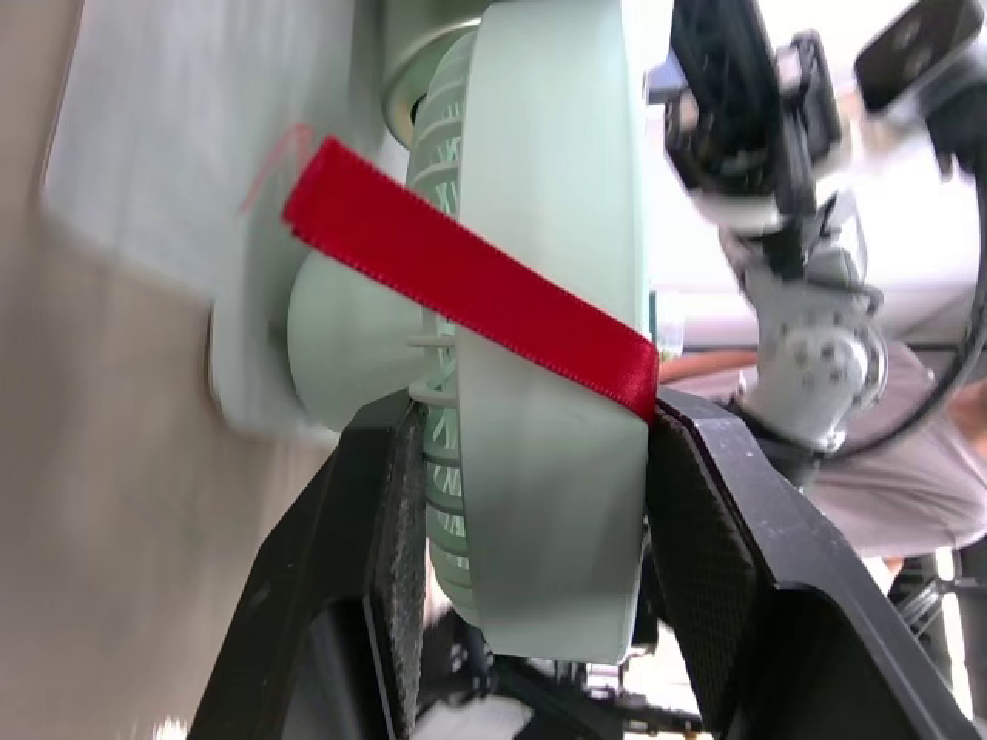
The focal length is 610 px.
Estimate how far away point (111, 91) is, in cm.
8.9
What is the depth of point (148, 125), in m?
0.096
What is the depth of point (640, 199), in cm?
7.9
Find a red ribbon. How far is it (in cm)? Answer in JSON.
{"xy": [347, 208], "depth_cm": 6.2}
